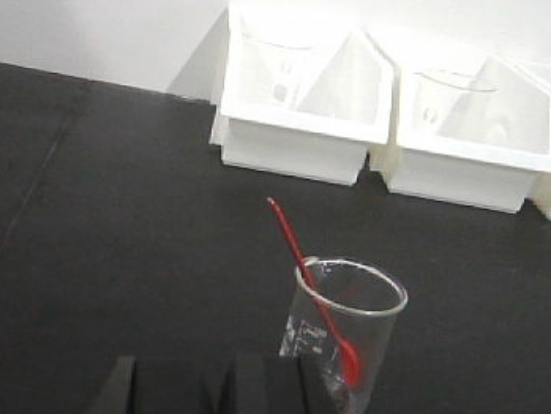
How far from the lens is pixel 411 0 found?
2.912ft

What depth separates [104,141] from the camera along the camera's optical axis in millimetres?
713

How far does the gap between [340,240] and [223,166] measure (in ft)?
0.490

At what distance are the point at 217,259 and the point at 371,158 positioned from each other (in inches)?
11.28

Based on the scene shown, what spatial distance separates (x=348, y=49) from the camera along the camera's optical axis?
33.70 inches

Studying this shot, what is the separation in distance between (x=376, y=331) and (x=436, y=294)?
208 millimetres

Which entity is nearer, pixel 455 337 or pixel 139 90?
pixel 455 337

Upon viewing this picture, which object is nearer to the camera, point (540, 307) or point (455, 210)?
point (540, 307)

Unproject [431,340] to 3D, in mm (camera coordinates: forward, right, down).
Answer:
(517, 101, 87)

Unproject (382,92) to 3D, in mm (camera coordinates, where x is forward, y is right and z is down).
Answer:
(718, 96, -103)

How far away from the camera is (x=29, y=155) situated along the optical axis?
64.2cm

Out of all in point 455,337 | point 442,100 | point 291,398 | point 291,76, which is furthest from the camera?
point 291,76

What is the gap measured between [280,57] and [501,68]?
0.811 feet

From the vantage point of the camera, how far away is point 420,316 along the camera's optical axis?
0.541m

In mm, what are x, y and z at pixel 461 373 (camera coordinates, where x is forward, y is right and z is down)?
(488, 113, 102)

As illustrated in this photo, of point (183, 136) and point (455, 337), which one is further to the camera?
point (183, 136)

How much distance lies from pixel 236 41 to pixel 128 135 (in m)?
0.136

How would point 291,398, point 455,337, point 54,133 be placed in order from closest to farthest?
point 291,398, point 455,337, point 54,133

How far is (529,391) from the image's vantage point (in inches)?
19.24

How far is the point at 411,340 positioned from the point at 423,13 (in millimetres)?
497

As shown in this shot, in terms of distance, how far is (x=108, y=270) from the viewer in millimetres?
501

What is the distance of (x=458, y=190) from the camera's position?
2.477ft

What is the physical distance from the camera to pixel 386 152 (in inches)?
30.03
